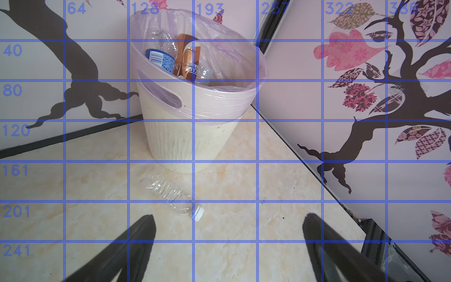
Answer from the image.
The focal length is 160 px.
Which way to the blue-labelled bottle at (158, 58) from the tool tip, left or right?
left
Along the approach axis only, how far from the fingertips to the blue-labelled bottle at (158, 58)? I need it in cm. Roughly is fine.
27
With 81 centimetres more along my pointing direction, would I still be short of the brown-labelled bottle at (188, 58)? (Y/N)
N
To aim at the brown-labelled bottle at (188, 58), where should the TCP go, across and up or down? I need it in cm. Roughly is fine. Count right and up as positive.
-9, +7
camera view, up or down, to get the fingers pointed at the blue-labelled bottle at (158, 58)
up
